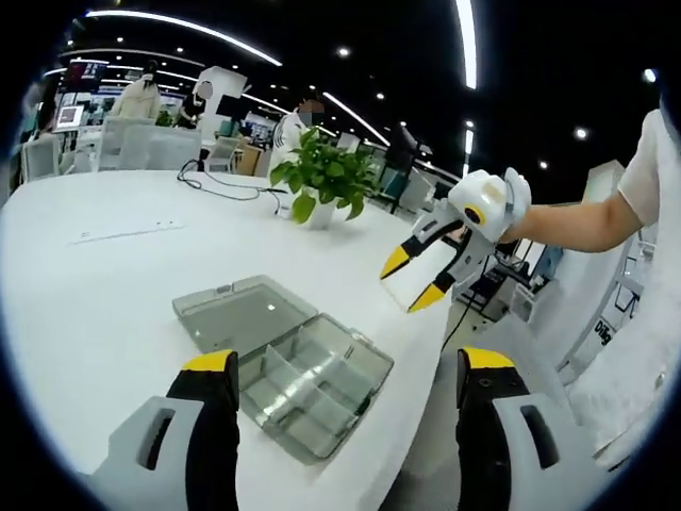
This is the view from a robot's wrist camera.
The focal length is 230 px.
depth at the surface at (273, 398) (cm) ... 18.8
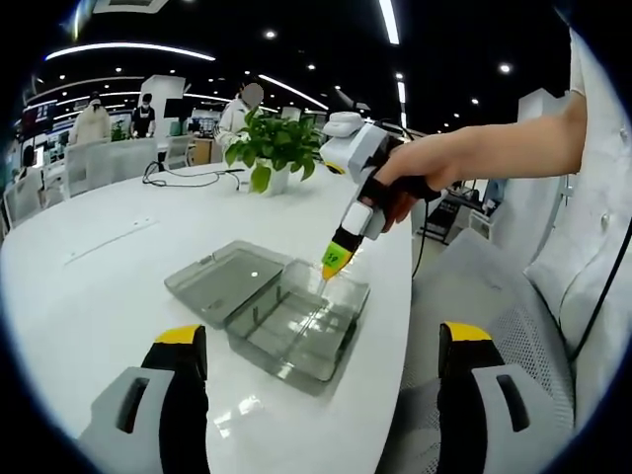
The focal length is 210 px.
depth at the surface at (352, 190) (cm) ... 105.4
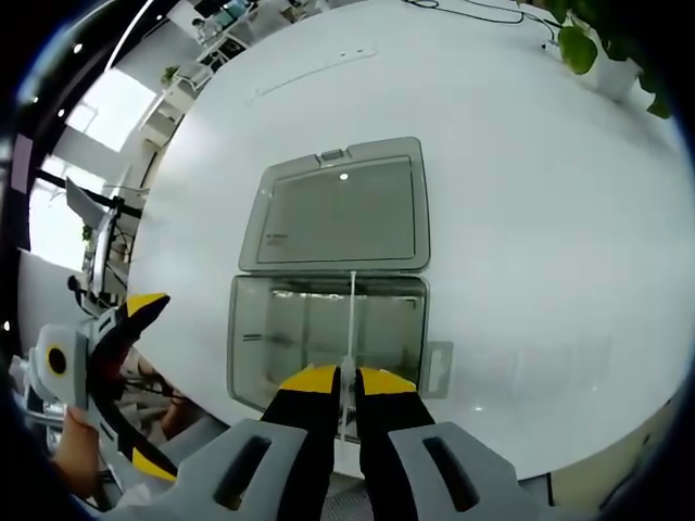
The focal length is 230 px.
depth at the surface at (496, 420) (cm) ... 12.3
